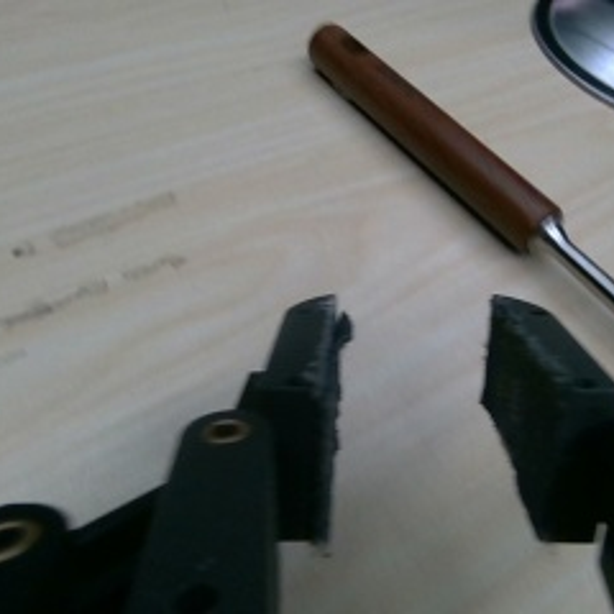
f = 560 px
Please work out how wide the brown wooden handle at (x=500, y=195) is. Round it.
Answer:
2 centimeters.
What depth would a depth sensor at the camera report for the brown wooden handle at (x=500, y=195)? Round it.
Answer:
18 centimeters.
